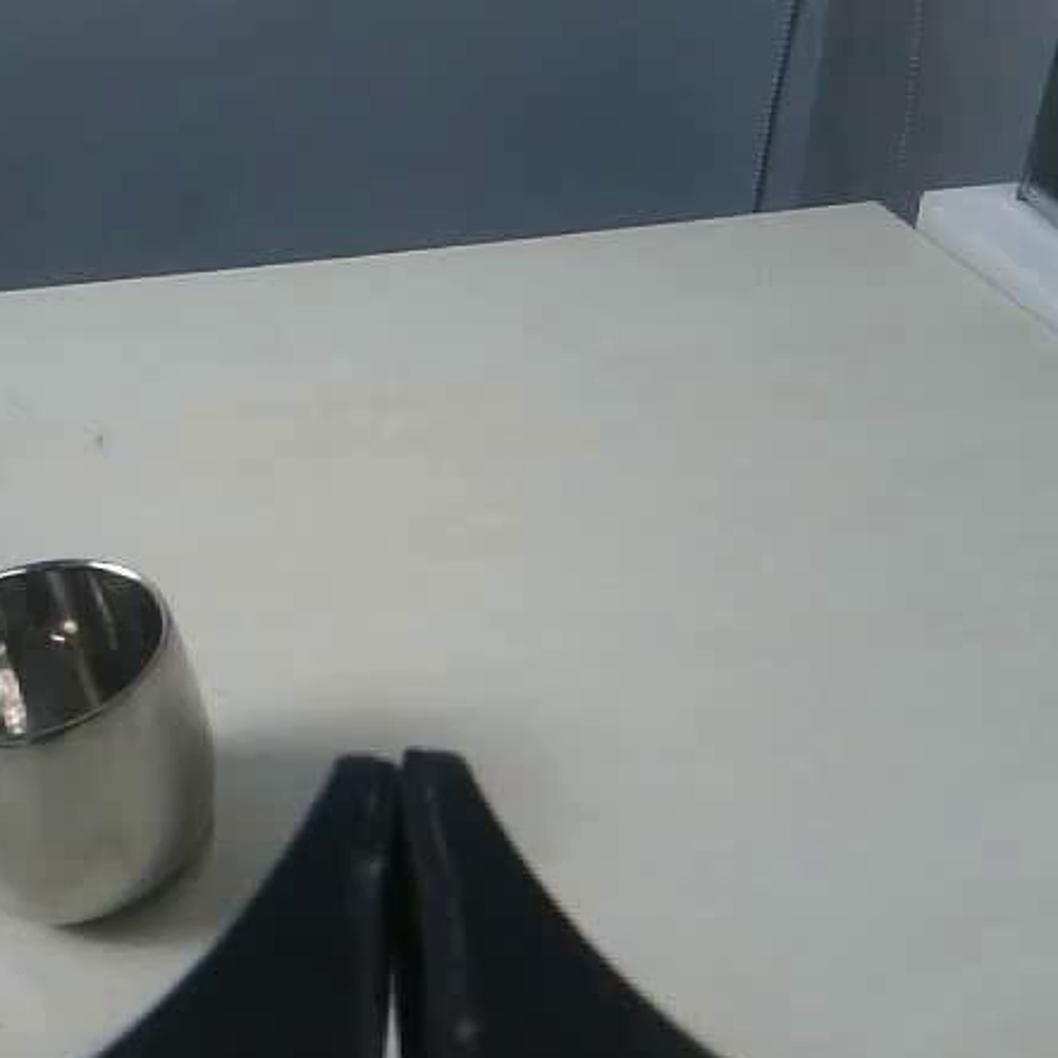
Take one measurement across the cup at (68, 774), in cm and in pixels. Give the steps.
Actual span ≈ 9.1 cm
Endpoints: (2, 574), (114, 910)
Span in pixels = √((114 - 2)² + (910 - 574)²) = 354 px
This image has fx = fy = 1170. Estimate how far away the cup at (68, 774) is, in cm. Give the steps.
Depth = focal length · actual span / span in pixels = 1170 · 9.1 / 354 = 30.1 cm
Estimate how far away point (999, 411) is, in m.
0.50
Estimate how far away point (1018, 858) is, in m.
0.31
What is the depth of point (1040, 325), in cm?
56.1
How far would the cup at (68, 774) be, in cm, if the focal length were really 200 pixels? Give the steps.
Depth = focal length · actual span / span in pixels = 200 · 9.1 / 354 = 5.1 cm
